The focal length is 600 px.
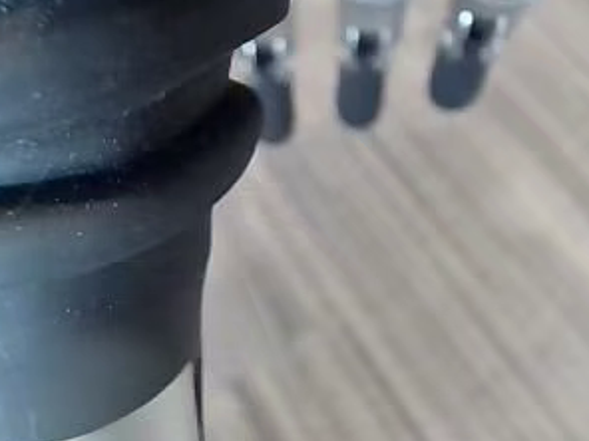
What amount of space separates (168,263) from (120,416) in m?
0.025

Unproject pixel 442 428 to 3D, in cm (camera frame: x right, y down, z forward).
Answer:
(12.1, 16.8, 51.7)

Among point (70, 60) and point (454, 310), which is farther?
point (454, 310)

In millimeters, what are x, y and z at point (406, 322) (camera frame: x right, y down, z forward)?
(98, 88, 540)

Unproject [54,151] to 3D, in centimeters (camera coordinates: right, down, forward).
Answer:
(-2.5, -0.7, 6.2)

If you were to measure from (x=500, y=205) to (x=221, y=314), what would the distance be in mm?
274

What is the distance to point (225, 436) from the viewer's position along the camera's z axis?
53.3 cm

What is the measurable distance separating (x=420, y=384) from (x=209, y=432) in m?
0.183

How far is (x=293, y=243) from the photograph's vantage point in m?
0.568

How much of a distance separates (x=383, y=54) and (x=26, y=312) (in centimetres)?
12.0

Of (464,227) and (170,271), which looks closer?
(170,271)

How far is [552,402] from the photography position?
0.513 m

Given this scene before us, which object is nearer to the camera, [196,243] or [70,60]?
[70,60]

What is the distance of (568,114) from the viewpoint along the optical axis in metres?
0.571

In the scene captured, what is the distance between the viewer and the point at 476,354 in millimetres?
528

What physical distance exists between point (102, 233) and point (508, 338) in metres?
0.516

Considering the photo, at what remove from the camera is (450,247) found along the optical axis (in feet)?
1.811

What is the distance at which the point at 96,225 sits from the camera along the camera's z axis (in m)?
0.063

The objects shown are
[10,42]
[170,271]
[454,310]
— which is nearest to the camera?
[10,42]

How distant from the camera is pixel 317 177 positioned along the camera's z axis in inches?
22.88

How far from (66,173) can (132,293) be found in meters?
0.017

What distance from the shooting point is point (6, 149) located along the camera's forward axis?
0.196 ft

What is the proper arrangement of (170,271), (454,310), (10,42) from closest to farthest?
1. (10,42)
2. (170,271)
3. (454,310)
